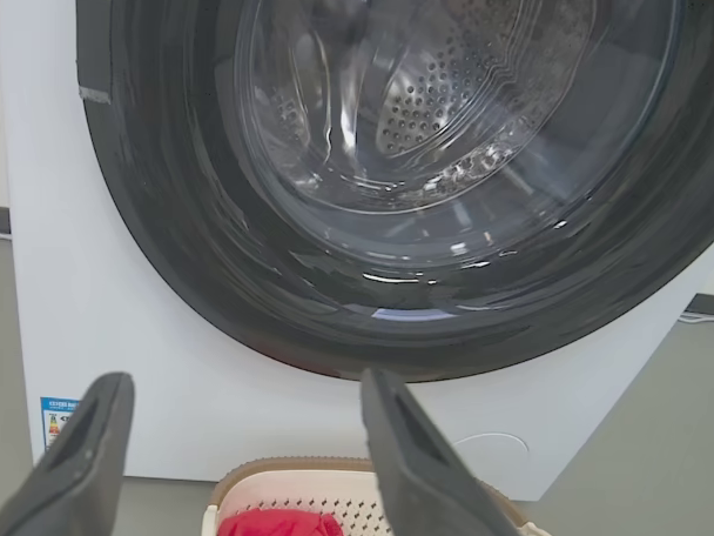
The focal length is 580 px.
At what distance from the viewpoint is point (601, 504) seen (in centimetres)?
87.4

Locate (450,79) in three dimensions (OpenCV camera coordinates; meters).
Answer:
(0.069, -0.145, 0.490)

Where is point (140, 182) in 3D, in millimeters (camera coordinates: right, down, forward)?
(-165, -66, 432)

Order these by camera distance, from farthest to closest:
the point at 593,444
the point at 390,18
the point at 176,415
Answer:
1. the point at 593,444
2. the point at 176,415
3. the point at 390,18

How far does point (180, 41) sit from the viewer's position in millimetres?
391

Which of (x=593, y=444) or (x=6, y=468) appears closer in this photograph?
(x=6, y=468)

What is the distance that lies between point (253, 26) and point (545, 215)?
29.2cm

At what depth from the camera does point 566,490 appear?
0.876 meters

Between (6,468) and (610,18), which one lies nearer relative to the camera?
(610,18)

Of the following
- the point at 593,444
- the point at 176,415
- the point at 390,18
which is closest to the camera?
the point at 390,18

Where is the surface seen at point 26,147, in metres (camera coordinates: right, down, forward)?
(-0.256, -0.096, 0.428)

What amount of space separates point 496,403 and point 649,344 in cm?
16.4

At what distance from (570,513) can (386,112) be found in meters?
0.647

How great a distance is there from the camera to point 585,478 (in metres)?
0.914

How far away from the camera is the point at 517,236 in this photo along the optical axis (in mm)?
547

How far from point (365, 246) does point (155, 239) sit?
18.1 cm

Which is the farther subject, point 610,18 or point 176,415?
point 176,415

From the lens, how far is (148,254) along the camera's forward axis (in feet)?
1.525

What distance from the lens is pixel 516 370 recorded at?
63.1 cm

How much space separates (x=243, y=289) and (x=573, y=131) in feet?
0.978

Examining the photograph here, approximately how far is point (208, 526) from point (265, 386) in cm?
16.2

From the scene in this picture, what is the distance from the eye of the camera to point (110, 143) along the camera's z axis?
0.416 meters

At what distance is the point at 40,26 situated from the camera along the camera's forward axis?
0.387 metres
